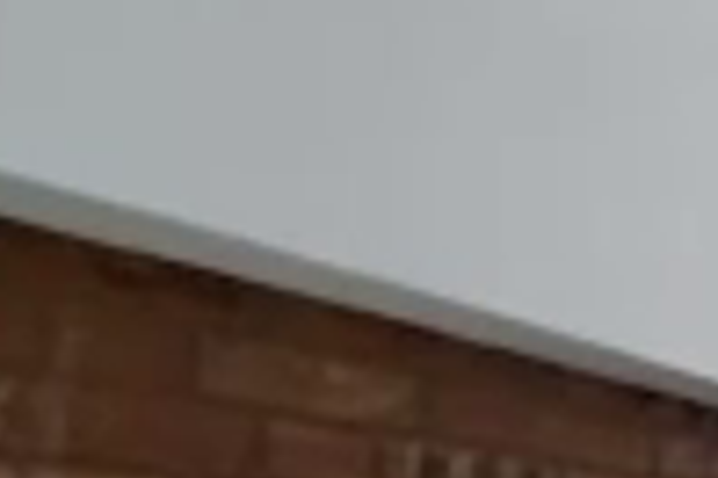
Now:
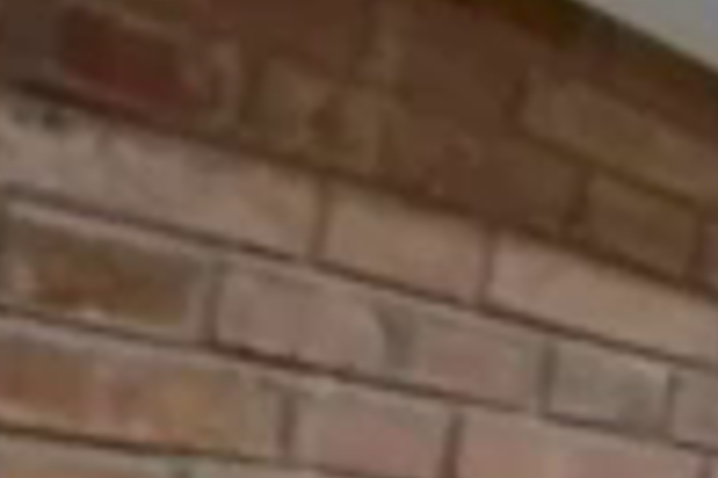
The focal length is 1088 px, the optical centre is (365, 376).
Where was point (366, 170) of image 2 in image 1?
[57, 449]
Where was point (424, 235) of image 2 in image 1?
out of view
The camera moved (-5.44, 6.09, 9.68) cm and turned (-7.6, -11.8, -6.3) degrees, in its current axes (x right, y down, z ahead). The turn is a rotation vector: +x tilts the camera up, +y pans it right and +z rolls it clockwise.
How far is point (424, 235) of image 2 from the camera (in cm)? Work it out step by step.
Match in image 1: out of view, so can't triangulate
Estimated depth ≈ 65.3 cm
